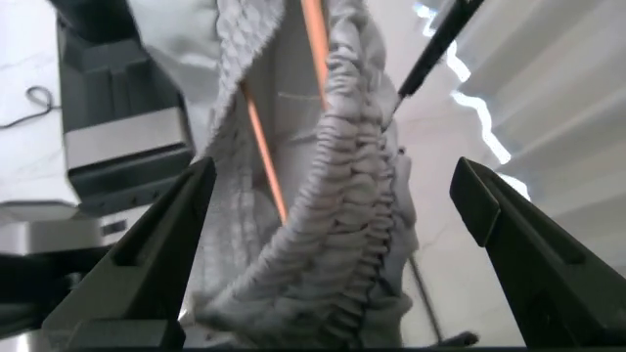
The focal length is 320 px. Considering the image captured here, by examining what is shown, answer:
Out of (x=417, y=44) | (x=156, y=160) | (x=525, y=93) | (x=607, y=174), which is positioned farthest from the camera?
(x=417, y=44)

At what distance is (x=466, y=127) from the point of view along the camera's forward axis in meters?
1.389

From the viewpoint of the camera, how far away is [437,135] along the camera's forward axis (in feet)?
4.462

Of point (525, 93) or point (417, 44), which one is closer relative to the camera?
point (525, 93)

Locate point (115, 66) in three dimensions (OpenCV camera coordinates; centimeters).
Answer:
(-26.3, -14.7, 42.5)

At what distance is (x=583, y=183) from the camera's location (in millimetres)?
1062

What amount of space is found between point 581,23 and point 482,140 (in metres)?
0.516

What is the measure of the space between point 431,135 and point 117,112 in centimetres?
123.1

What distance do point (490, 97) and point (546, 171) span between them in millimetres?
395

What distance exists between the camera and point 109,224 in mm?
361

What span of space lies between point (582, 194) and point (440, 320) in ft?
2.140

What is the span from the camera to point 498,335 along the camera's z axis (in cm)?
109.5

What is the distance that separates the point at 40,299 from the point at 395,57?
1.525 m

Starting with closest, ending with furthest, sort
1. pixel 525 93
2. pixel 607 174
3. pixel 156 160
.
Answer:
pixel 156 160, pixel 607 174, pixel 525 93

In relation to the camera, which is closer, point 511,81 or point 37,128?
point 37,128

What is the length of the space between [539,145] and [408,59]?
2.198ft

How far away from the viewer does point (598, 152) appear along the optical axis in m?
1.005

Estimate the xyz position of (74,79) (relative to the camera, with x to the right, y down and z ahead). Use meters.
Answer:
(-0.314, -0.128, 0.418)

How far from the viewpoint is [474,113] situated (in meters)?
1.420

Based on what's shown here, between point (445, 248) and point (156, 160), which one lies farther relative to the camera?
point (445, 248)

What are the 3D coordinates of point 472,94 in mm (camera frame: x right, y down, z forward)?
(736, -367, 1417)

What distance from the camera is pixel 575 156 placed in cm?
107.0

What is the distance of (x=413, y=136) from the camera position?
4.411 feet
